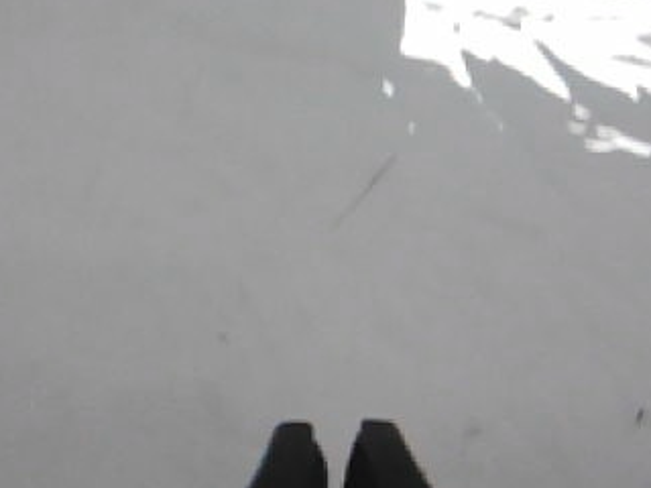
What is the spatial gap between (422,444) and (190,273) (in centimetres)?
5.3

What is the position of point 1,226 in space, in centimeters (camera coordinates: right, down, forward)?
(-6.0, -0.3, 18.7)

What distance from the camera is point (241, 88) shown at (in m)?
0.194

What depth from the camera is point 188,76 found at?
194 millimetres

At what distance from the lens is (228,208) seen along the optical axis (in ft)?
0.626

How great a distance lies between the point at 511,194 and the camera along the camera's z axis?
19.5 centimetres

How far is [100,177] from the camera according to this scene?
0.190m

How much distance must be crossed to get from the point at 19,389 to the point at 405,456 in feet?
0.332

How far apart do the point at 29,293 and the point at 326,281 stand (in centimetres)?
5.5

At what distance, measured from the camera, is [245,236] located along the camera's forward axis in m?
0.190

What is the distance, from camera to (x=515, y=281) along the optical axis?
0.192 metres

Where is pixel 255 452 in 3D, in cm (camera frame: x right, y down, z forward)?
(-1.3, 3.8, 18.3)

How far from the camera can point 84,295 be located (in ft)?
0.611

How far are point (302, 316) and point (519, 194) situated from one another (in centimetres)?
4.9

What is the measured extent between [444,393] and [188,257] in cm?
5.4

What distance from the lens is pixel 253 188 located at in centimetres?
19.2

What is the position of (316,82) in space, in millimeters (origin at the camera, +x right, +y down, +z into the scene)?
(-2, -32, 196)

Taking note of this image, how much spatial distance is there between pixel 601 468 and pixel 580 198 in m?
0.051
